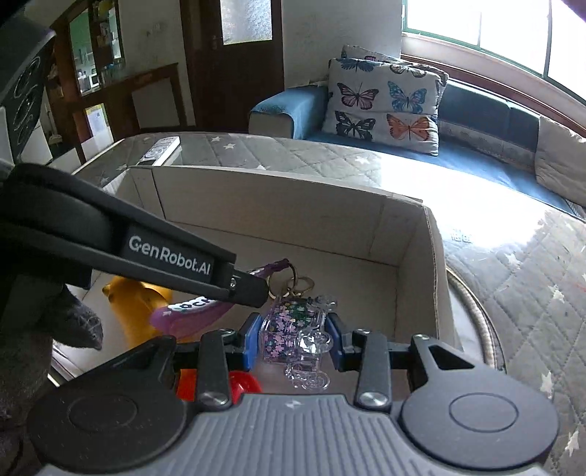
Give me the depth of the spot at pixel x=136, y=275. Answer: 6.4 centimetres.
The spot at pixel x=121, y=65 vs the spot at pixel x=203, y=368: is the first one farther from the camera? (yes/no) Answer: Yes.
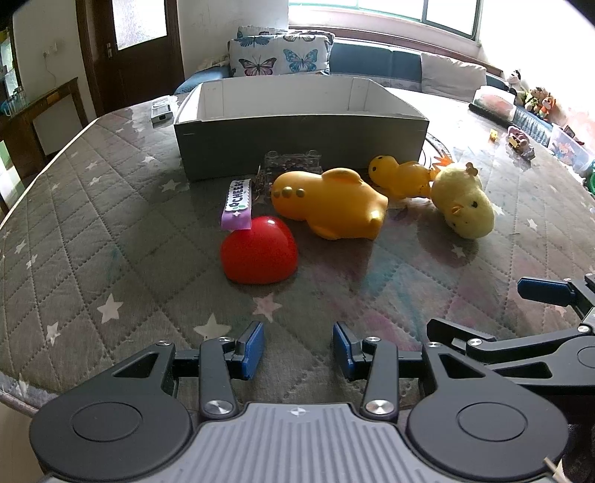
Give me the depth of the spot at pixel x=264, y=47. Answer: 127.3 centimetres.
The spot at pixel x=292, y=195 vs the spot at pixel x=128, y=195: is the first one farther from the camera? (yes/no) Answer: No.
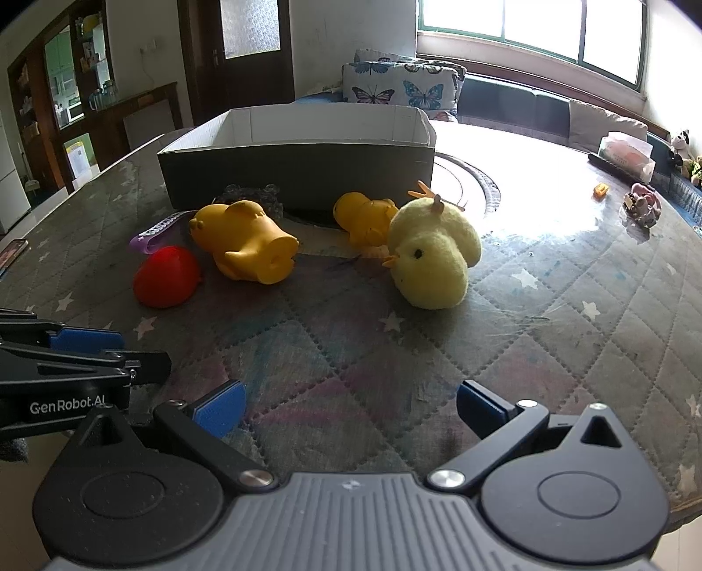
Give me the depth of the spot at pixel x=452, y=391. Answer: 17.6 centimetres.
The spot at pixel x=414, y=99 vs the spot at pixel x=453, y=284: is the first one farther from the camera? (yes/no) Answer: Yes.
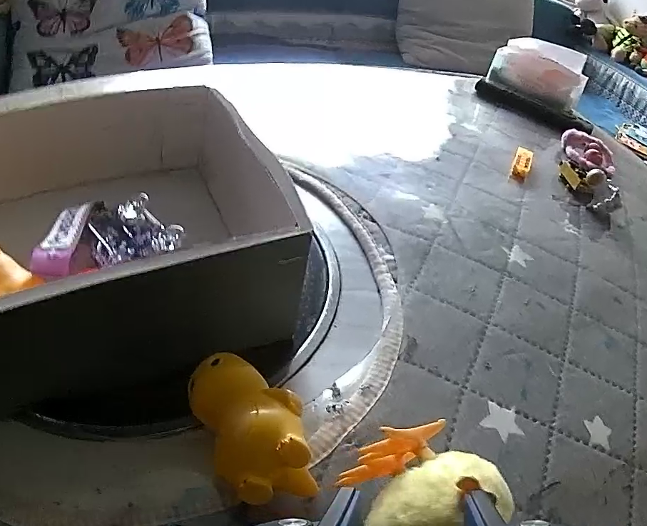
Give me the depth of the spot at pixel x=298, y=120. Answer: 49.3 centimetres.
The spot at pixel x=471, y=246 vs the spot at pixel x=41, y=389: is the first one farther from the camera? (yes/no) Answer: Yes.
